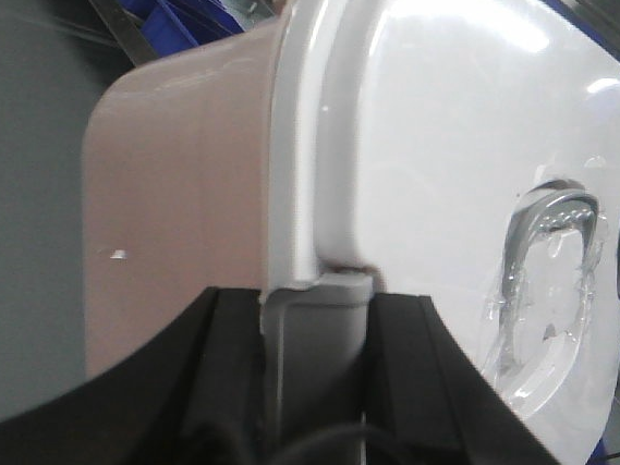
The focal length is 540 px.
Does the spot at pixel (533, 26) or the spot at pixel (227, 93) sit farther from the camera?

The spot at pixel (533, 26).

What depth does the camera see the spot at pixel (386, 46) at? (Unit: centimetres)

11.9 cm.

Find the real distance, not the image one, between the spot at pixel (386, 46) and the spot at pixel (227, 93). (Unit: centimetres)

4.3 cm.

The spot at pixel (331, 192) and the spot at pixel (112, 236): how much farther off is the second one? (Unit: centimetres)

7.5 cm.

Depth of the spot at pixel (415, 371) from the viewer? (Unit: centimetres)

8.7 cm.

How far does the spot at pixel (415, 371) sit from the spot at pixel (533, 26)? (Unit: centimetres)

12.4 cm.

Tell me the distance between the camera and the spot at pixel (406, 125). (Unit: centimetres)

12.9 cm.

